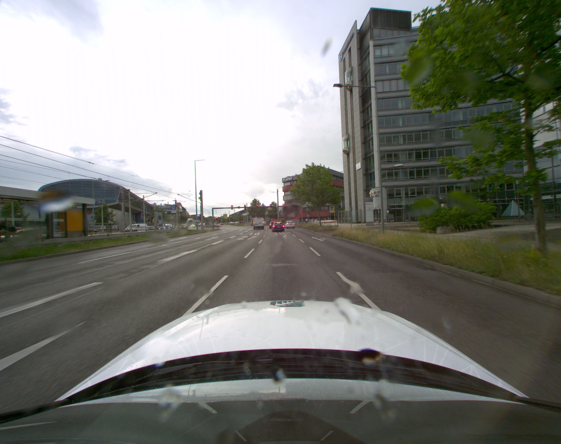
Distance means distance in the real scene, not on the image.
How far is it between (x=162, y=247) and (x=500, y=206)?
5356 centimetres

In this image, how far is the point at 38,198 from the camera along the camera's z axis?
38.8 ft

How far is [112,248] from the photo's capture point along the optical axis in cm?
1350

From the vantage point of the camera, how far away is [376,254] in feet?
29.8

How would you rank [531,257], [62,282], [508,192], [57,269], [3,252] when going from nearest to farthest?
[531,257], [62,282], [57,269], [3,252], [508,192]

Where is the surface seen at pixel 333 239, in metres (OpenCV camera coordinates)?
(3.99, 1.49, 17.06)

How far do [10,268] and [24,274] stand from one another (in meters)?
1.99

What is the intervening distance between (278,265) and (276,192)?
62.5m

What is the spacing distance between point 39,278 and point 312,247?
35.1ft

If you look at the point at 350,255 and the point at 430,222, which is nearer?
the point at 350,255

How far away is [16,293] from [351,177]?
51276 mm

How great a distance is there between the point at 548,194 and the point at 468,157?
25.4 m

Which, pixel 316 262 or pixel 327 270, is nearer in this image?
pixel 327 270

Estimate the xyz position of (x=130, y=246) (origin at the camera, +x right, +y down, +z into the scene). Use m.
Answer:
(-10.60, 1.74, 14.44)

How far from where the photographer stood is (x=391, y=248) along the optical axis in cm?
992

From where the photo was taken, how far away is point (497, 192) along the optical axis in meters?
38.5

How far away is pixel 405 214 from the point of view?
41.4 metres

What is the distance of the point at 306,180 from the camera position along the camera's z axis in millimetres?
30761

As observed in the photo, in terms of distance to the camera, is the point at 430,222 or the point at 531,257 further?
the point at 430,222

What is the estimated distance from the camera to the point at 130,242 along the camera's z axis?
1612 centimetres

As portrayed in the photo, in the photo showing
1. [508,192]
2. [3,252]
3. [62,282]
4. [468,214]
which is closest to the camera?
[62,282]

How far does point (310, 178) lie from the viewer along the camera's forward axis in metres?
33.0

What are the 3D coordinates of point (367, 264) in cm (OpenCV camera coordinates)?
(284, 148, 719)
